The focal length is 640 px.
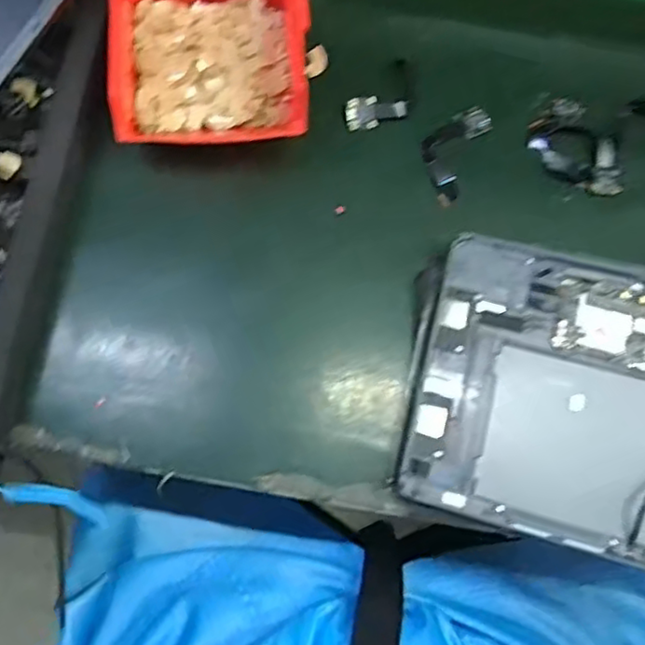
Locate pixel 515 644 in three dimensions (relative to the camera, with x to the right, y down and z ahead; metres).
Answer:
(0.135, 0.229, 0.495)

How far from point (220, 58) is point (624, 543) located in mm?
387

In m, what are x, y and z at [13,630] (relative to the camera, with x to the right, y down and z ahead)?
(-0.470, 0.465, 0.962)

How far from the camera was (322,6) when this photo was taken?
451 mm

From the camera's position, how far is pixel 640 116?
45.5 centimetres

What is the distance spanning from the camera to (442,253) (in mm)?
424

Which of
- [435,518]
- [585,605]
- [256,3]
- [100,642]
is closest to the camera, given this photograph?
[435,518]

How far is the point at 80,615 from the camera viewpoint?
509mm

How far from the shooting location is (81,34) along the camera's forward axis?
0.39m

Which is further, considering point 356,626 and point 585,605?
point 585,605

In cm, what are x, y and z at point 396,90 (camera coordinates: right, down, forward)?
(5.2, -16.7, 45.6)

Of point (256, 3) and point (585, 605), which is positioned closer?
point (256, 3)

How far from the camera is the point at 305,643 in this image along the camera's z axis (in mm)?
444

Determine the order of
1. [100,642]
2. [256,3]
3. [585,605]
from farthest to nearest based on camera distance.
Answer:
[585,605], [100,642], [256,3]

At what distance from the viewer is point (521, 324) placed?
0.41m

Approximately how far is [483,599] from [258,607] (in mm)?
169

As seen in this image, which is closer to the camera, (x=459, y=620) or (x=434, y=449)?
(x=434, y=449)

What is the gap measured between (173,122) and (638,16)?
1.083 feet

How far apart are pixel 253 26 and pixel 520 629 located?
481 millimetres

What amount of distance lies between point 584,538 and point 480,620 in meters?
0.16

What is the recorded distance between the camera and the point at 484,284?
41.0cm

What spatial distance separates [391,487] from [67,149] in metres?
0.29

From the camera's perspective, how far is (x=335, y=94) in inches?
17.95
